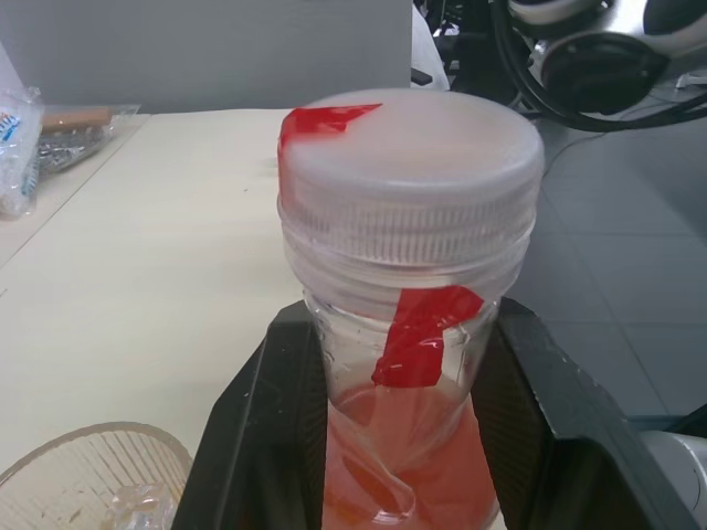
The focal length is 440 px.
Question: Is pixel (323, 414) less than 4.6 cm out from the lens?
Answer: no

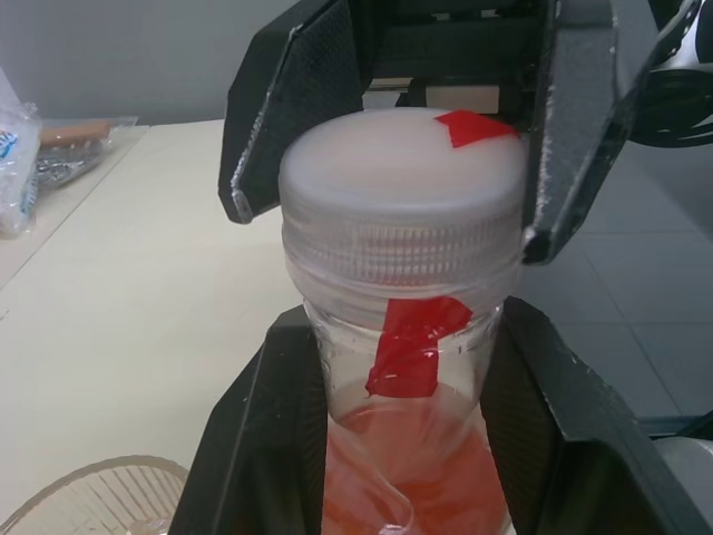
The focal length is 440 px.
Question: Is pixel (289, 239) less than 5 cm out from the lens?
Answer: no

